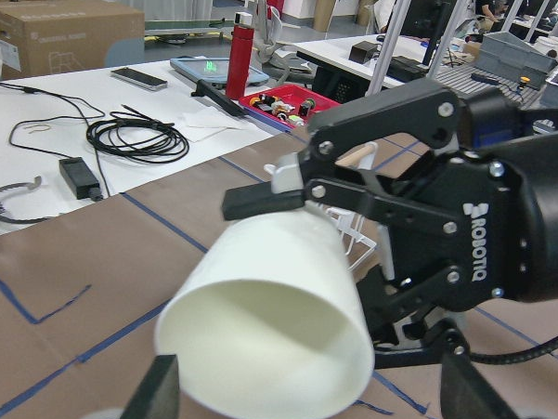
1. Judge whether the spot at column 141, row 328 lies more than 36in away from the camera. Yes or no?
no
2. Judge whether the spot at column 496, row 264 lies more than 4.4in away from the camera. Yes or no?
yes
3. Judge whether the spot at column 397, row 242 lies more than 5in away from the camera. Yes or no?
yes
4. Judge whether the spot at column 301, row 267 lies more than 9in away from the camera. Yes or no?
no
